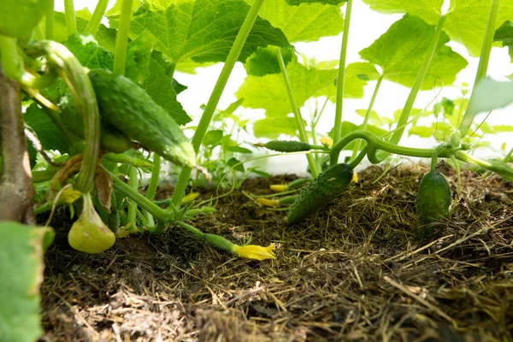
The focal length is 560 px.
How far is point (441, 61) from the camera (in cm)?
72.8
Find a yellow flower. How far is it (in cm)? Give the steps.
Position in the image: (254, 251)
Edge pixels: (232, 250), (274, 253)
Size in the image = sqrt((274 - 232)^2 + (253 - 250)^2) = 42 px
Actual size: about 3.9 cm
Depth = focal length * actual size / size in the image = 560 * 3.9 / 42 = 52.0 cm
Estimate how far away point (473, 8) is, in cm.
63.6
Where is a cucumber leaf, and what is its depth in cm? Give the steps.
Position in the image: (413, 53)
Edge pixels: (373, 43), (462, 68)
Size in the image = sqrt((462 - 373)^2 + (68 - 43)^2) = 92 px
Actual size: about 11.8 cm
Depth = focal length * actual size / size in the image = 560 * 11.8 / 92 = 71.8 cm
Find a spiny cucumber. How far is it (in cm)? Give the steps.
Position in the image: (321, 191)
Edge pixels: (287, 221), (350, 167)
Size in the image = sqrt((350 - 287)^2 + (221 - 167)^2) = 83 px
Actual size: about 8.5 cm
Depth = focal length * actual size / size in the image = 560 * 8.5 / 83 = 57.3 cm
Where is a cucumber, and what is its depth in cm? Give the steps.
Position in the image: (140, 117)
Edge pixels: (89, 72), (195, 165)
Size in the image = sqrt((195 - 89)^2 + (165 - 72)^2) = 141 px
Actual size: about 10.3 cm
Depth = focal length * actual size / size in the image = 560 * 10.3 / 141 = 40.9 cm
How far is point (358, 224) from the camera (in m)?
0.576
